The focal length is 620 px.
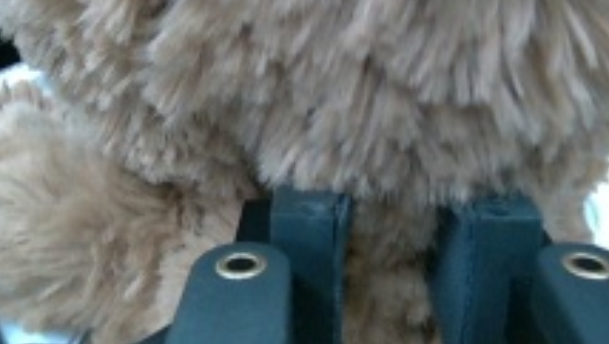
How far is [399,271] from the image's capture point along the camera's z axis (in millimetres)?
93

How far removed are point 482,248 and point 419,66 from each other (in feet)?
0.080

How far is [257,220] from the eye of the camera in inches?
3.43

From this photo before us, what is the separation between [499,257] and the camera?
7.8 centimetres

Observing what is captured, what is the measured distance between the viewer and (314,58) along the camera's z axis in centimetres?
7.8

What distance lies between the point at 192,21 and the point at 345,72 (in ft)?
0.068

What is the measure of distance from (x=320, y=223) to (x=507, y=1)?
0.117 ft

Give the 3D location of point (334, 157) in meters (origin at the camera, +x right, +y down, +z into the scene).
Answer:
(0.004, -0.002, 0.083)

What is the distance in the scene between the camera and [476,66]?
2.96 inches

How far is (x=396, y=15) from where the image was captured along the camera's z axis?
0.241 feet

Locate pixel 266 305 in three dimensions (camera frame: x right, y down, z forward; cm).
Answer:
(-0.4, 1.4, 6.6)

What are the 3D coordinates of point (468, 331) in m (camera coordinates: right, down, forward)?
(0.021, 0.021, 0.081)

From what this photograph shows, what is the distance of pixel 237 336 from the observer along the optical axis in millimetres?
61

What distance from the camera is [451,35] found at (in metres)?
0.074

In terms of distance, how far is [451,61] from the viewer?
75 mm
